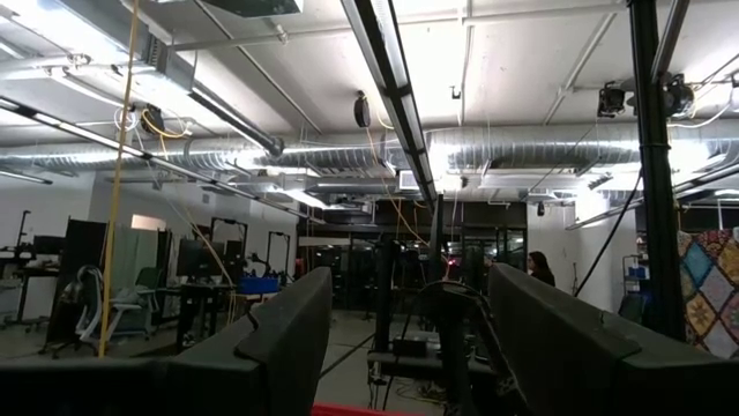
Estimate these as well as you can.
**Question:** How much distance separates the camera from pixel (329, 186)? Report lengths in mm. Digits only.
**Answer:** 5373

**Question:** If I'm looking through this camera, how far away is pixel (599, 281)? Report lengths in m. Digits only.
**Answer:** 4.991

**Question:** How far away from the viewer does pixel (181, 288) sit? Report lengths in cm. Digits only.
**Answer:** 381.8

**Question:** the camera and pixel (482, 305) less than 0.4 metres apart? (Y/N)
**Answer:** N

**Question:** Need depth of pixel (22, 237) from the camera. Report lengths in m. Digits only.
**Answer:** 4.710

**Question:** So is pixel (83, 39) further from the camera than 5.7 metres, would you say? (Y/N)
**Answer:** N

